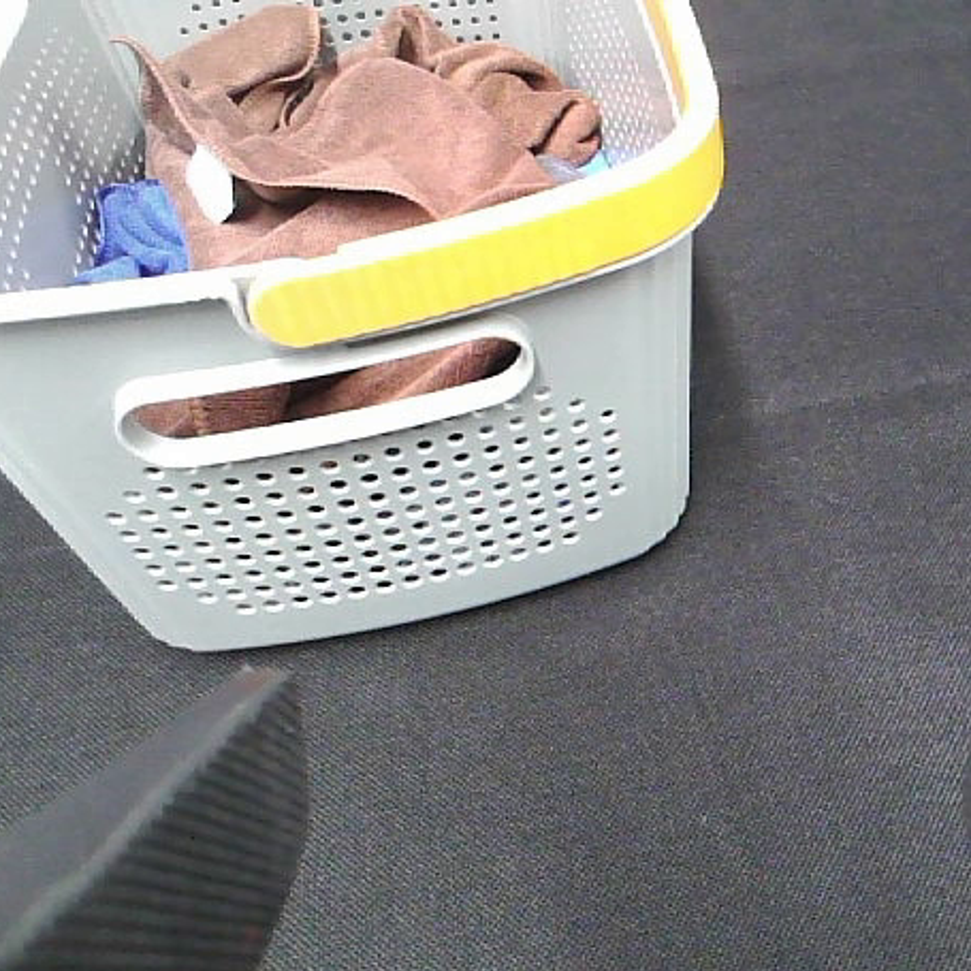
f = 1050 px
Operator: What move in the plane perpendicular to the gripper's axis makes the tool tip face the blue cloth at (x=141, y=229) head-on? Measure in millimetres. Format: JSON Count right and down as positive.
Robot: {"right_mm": -216, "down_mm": -2}
